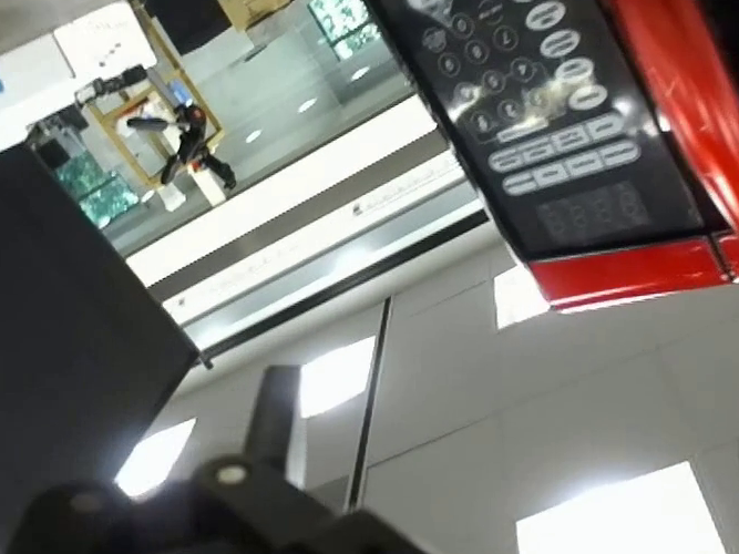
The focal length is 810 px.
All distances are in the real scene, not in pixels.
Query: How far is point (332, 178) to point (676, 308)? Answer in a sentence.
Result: The segment joining point (332, 178) and point (676, 308) has a length of 2.49m.
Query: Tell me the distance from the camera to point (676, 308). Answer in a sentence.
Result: From where the picture was taken, point (676, 308) is about 2.80m away.
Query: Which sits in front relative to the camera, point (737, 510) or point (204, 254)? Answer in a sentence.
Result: Between point (737, 510) and point (204, 254), the one that comes first in depth is point (737, 510).
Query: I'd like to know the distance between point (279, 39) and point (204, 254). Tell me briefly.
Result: Point (204, 254) lies at a distance from point (279, 39) of about 1.38m.
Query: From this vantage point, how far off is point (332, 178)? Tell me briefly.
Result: Looking through the camera, point (332, 178) is about 4.83m away.
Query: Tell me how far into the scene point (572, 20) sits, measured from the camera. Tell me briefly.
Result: The camera is separated from point (572, 20) by 0.32m.
